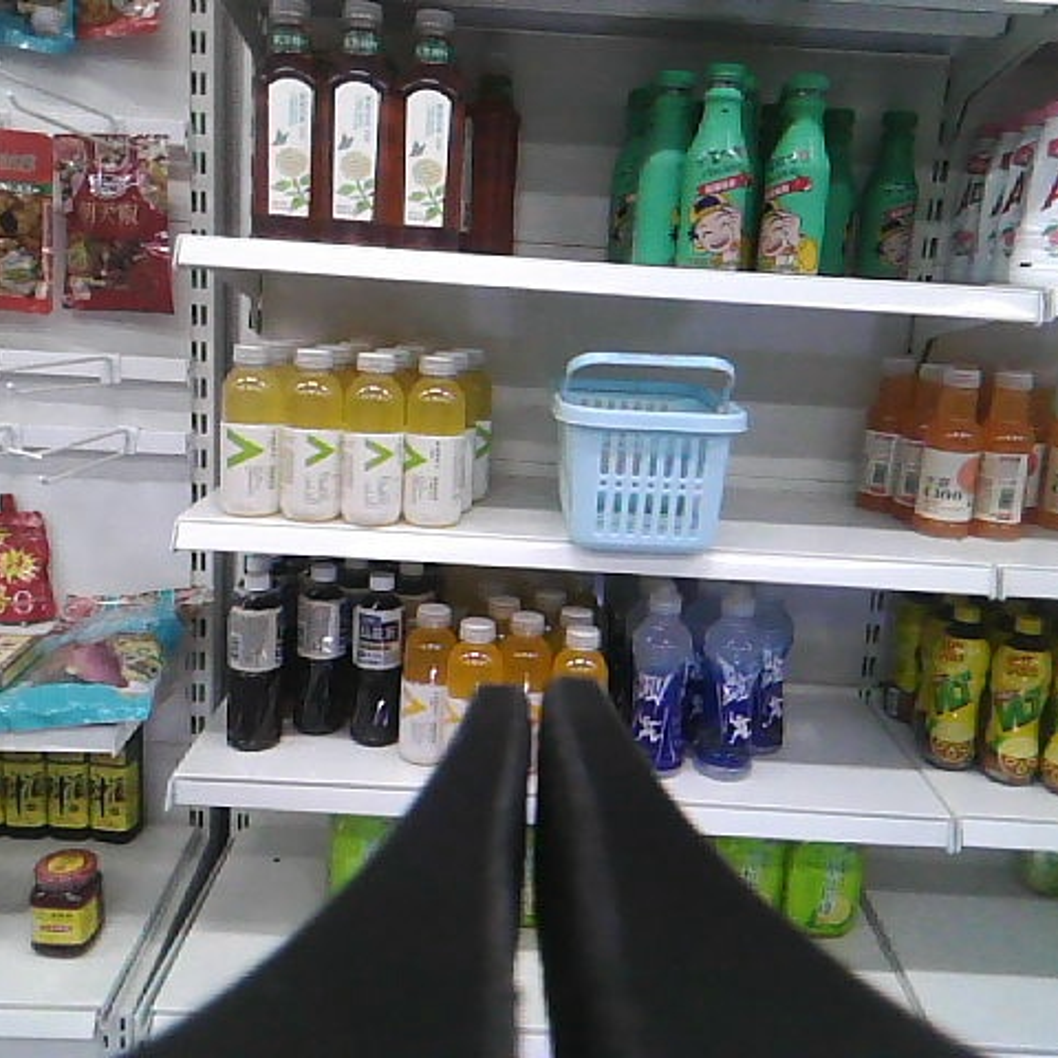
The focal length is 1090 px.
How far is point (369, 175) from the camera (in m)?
1.118
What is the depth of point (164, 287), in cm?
138.3
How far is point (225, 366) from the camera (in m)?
1.481
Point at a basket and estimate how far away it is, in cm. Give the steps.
Location: (642, 463)
Endpoints: (560, 452), (726, 452)
Span in the image = 726 − 560 = 166 px
True span ≈ 16.9 cm
Distance from the camera = focal length × true span / span in the image = 1090 × 16.9 / 166 = 111.0 cm
